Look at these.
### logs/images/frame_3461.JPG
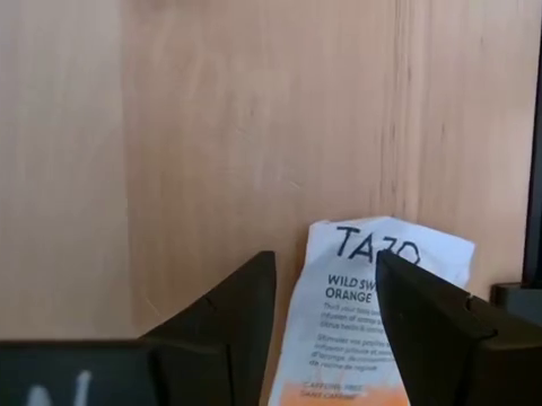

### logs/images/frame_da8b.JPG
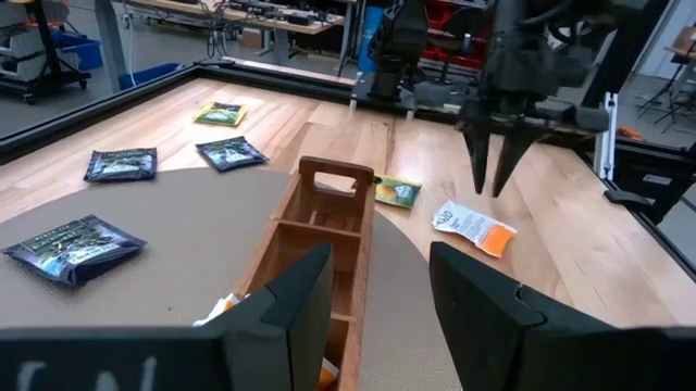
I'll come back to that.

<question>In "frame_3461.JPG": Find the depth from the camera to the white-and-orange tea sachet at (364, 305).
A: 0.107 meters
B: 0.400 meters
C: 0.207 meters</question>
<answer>A</answer>
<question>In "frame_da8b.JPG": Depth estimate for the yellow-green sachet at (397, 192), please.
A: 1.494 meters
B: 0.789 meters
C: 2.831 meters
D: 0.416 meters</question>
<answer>D</answer>
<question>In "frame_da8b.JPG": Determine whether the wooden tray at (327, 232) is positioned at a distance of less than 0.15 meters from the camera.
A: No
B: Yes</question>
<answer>A</answer>
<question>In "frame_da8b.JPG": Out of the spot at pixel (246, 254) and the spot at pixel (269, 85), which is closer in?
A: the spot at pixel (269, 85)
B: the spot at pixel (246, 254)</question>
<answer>B</answer>
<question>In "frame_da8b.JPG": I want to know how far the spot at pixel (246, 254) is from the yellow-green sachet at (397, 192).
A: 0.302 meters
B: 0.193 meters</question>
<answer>B</answer>
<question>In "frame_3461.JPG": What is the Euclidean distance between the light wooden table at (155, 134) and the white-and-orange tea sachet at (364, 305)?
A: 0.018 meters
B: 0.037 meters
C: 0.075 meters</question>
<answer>C</answer>
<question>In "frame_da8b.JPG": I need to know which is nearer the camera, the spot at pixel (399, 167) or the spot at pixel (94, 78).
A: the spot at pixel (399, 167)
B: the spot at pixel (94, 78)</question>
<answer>A</answer>
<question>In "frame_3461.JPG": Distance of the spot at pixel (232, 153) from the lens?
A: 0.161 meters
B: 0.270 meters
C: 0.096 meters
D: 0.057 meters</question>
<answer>C</answer>
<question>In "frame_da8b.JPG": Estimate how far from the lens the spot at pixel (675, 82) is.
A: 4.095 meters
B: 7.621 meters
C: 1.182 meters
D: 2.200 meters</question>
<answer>A</answer>
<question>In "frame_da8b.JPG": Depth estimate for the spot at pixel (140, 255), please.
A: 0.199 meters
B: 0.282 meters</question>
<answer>B</answer>
